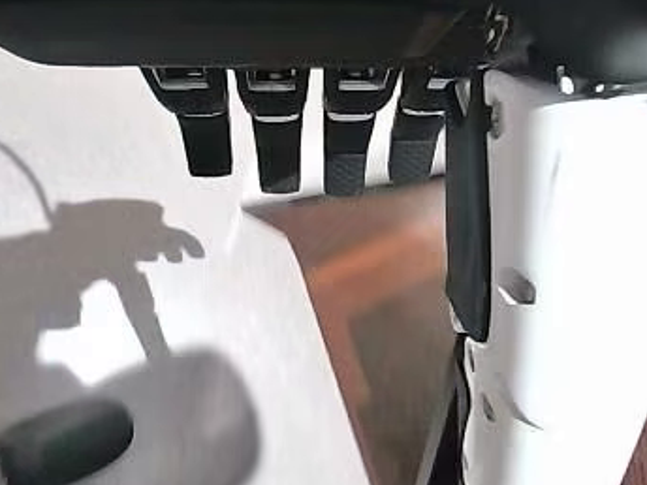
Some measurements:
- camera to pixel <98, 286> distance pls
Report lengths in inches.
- 21.7 in
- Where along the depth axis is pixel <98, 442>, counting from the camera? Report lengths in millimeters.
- 513 mm
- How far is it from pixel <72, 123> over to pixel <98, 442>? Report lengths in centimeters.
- 29.0 cm
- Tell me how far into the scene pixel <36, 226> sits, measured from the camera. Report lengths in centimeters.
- 54.1 cm
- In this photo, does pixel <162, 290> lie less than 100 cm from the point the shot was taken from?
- yes
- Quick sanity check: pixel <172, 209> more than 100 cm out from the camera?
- no
